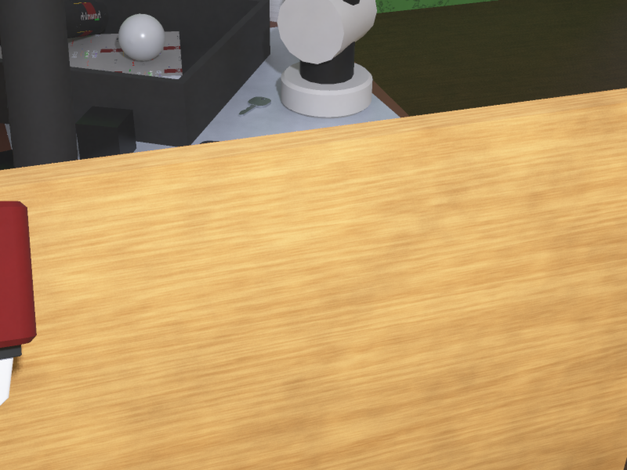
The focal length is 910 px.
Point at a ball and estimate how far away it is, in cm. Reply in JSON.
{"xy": [142, 37], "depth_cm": 109.0}
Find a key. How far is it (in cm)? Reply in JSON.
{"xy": [255, 104], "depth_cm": 108.3}
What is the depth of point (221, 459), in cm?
62.0
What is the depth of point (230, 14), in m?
1.210
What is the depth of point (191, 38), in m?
1.244
